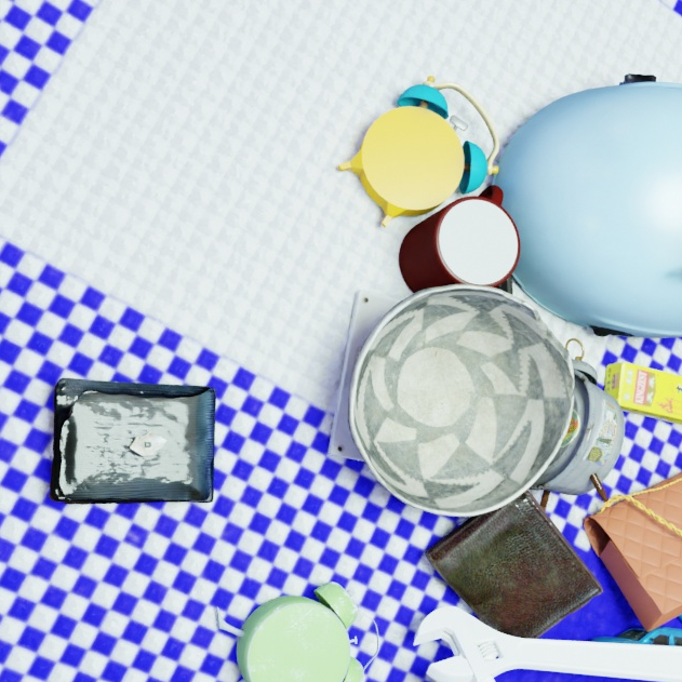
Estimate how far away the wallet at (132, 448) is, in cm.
72.2
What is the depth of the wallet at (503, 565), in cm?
81.2
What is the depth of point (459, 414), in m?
0.736
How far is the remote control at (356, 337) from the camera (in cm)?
80.2
